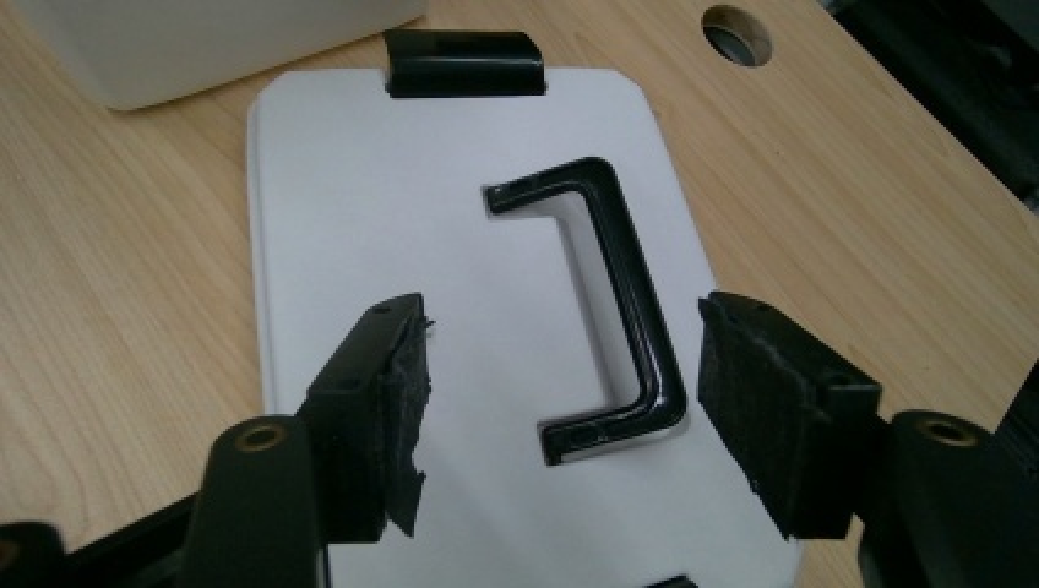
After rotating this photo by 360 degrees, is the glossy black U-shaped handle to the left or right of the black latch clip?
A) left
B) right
B)
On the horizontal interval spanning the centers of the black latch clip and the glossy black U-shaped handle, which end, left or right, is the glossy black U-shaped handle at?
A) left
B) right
B)
